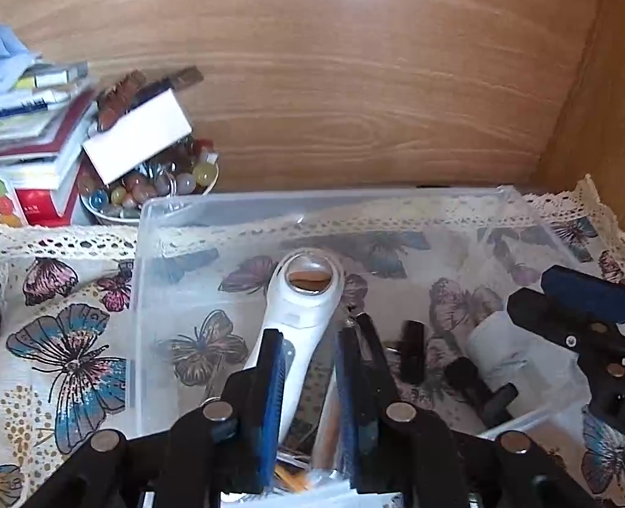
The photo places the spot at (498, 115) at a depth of 36 cm.
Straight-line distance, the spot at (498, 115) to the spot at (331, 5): 23 cm.
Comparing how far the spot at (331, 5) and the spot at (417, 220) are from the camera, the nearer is the spot at (331, 5).
